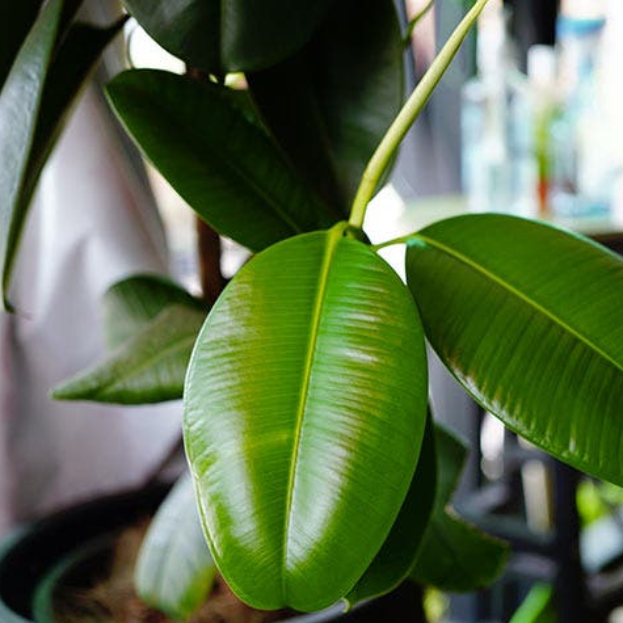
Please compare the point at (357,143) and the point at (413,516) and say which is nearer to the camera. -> point at (413,516)
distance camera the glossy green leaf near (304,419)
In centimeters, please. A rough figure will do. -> 72
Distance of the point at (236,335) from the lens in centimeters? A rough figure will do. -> 74
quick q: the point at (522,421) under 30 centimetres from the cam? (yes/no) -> no
